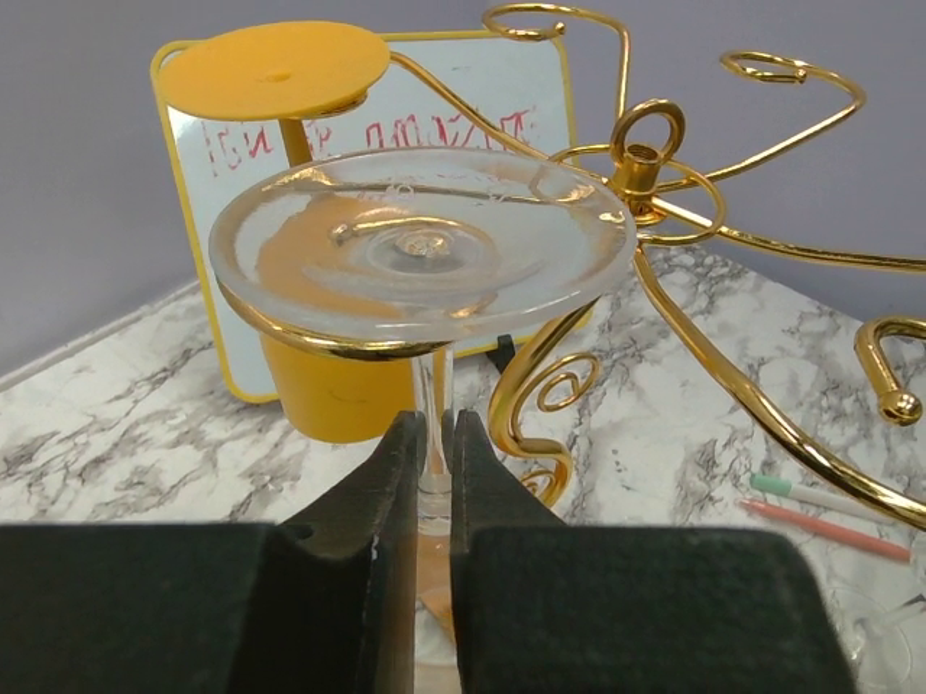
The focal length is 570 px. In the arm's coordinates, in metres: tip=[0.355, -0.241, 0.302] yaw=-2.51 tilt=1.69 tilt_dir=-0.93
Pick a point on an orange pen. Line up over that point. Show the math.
Orange pen: at (831, 531)
Where the gripper would land: (442, 425)
Error right in the image: about 0.329 m
Error up in the image: about 0.138 m (as if seen from straight overhead; perspective puts the point's pixel below the landing spot)
Image right, in the arm's axes = (cos(yaw), sin(yaw)) = (cos(-2.51), sin(-2.51)) = (-0.807, -0.590)
Image up, in the arm's axes = (-sin(yaw), cos(yaw)) = (0.590, -0.807)
Move = error right * image right + error up * image up = 0.329 * (-0.807, -0.590) + 0.138 * (0.590, -0.807) = (-0.184, -0.305) m
Target = tip + move = (0.355, -0.241) + (-0.184, -0.305) = (0.171, -0.546) m
Length of the move = sqrt((-0.184)^2 + (-0.305)^2) = 0.356 m
Lined up to begin with (within 0.02 m)? 0.356 >= 0.02, so no
